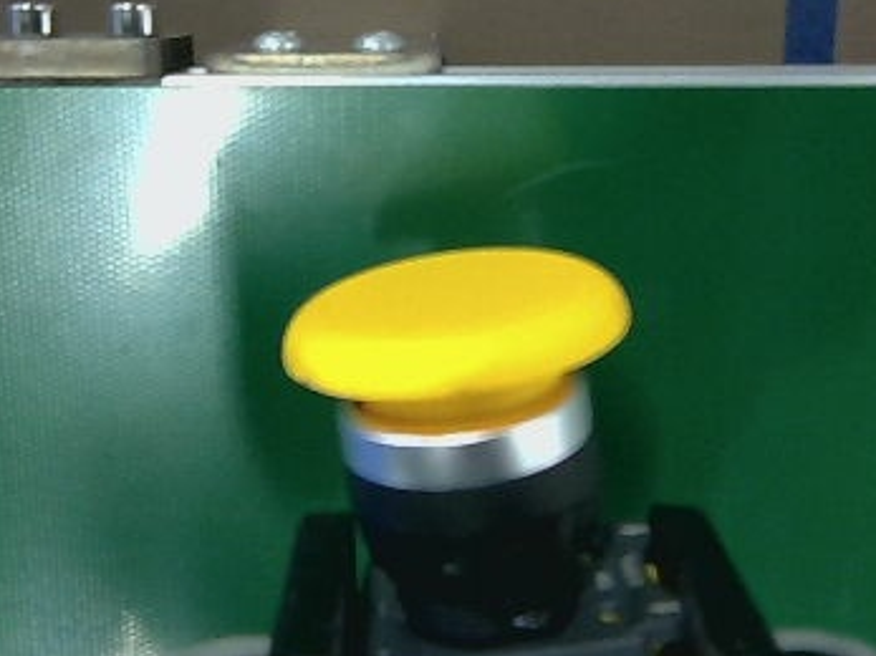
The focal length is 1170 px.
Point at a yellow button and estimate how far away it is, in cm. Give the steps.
Position in the image: (453, 341)
Edges: (284, 362), (629, 319)
Apparent size = √((629 − 284)² + (362 − 319)²) = 348 px
Real size ≈ 4.2 cm
Depth = focal length × real size / apparent size = 1170 × 4.2 / 348 = 14.1 cm
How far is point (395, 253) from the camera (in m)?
0.169
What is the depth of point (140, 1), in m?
0.233
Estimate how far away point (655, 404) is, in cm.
17.2
